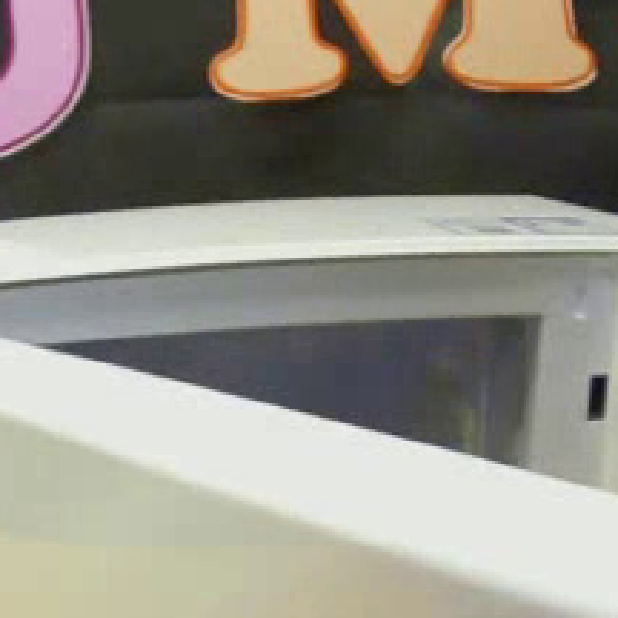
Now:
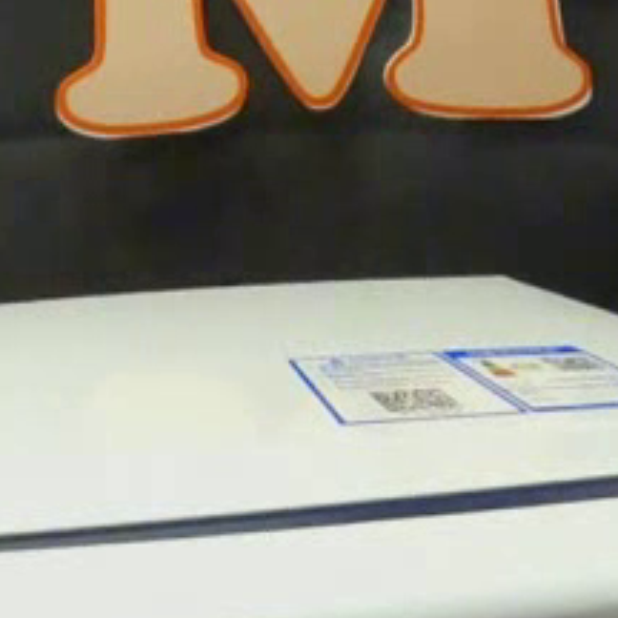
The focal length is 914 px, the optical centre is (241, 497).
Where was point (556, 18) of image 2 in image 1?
[570, 17]
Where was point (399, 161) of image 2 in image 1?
[453, 120]
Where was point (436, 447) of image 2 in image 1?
[499, 239]
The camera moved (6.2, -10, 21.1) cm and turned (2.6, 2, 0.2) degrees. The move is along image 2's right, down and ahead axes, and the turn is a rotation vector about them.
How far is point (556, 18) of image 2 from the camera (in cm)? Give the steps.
In image 1: (570, 17)
Lens distortion: too large to triangulate
Depth by eye: about 52.0 cm
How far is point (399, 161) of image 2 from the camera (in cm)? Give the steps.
In image 1: (453, 120)
Lens distortion: too large to triangulate
Depth by eye: about 55.6 cm
